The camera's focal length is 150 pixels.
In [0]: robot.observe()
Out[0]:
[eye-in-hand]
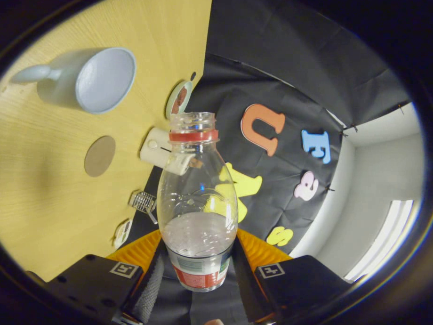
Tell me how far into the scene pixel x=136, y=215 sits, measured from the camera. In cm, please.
77.2
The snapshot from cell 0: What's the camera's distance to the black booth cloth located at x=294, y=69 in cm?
75.8
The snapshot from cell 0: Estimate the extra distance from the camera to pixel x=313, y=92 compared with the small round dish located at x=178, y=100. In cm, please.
33.7
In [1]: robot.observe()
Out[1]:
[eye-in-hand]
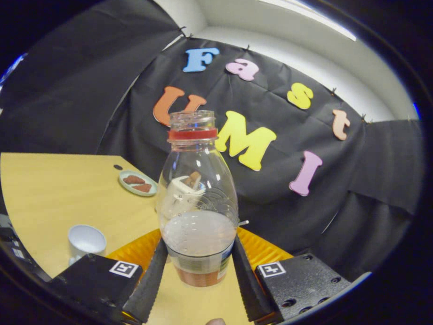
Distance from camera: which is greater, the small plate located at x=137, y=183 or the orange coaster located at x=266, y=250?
small plate
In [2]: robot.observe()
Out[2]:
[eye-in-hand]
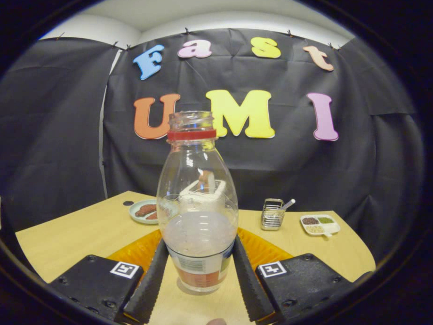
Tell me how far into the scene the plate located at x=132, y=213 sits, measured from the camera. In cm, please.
51.6
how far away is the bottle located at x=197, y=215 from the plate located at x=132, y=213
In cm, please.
56.6
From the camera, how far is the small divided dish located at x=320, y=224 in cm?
43.4
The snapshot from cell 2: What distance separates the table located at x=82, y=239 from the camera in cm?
30.3
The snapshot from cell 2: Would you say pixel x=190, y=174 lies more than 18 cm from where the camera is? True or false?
false
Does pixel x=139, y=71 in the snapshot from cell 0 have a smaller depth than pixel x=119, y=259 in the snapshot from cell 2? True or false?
false
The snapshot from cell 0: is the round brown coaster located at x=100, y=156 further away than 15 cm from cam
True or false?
true
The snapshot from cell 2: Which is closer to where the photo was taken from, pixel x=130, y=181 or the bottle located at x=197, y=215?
bottle located at x=197, y=215
